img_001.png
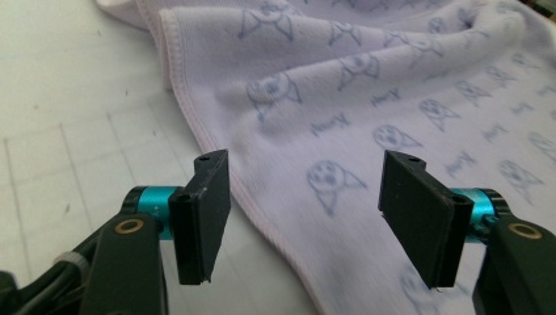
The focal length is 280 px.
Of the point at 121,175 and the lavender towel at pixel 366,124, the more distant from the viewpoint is the lavender towel at pixel 366,124.
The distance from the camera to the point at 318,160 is 14.6 cm.
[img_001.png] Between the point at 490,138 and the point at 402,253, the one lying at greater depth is the point at 490,138.
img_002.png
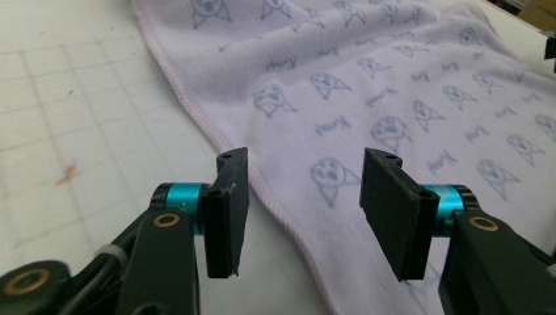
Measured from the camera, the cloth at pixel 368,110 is 18.6 cm away.
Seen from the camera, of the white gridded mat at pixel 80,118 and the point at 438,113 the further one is the point at 438,113.
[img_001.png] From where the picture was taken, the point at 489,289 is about 6.5 cm away.
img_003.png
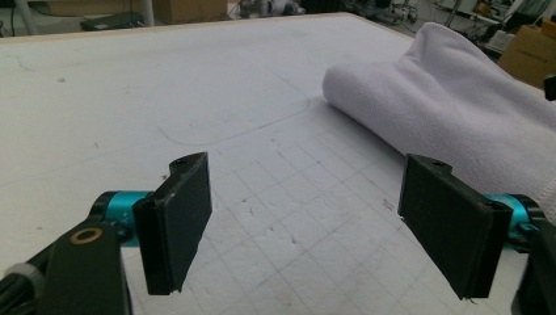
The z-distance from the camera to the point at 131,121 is 21.4 cm.
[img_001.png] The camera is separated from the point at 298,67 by 16.8 cm.
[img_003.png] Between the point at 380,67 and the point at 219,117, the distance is 14.8 cm.
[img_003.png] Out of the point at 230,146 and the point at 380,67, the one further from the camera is the point at 380,67.
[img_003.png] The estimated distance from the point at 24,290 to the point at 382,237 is 16.0 cm.
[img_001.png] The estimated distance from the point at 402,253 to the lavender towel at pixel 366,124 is 7.8 cm.
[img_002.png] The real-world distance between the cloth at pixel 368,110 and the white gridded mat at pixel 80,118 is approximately 16.5 cm.
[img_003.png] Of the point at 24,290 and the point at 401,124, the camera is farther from the point at 401,124.
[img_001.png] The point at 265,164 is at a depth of 13.7 cm.
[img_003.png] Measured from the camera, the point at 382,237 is 16.8 cm away.
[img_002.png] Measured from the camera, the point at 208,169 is 14.0 cm away.
